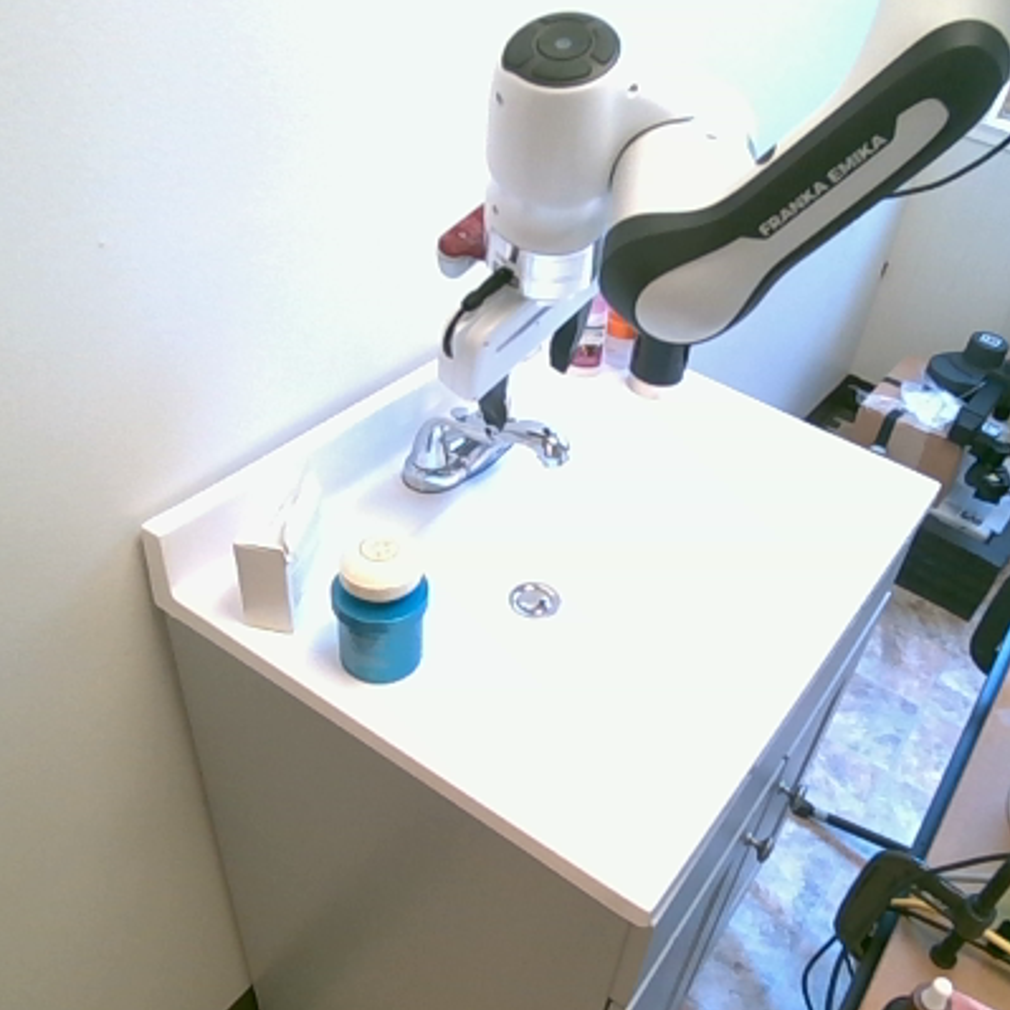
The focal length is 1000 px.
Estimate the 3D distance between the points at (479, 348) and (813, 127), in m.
0.282
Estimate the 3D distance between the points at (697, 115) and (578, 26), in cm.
8.7
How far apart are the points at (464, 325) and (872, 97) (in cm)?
31.3
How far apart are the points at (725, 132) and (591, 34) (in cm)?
9.9
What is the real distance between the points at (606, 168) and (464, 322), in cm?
14.6
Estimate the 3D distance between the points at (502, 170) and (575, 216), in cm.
5.5
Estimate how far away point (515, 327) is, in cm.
75.1
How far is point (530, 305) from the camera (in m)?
0.739
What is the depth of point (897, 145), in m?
0.526
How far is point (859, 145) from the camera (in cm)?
52.4
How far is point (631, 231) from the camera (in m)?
0.597
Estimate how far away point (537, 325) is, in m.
0.776
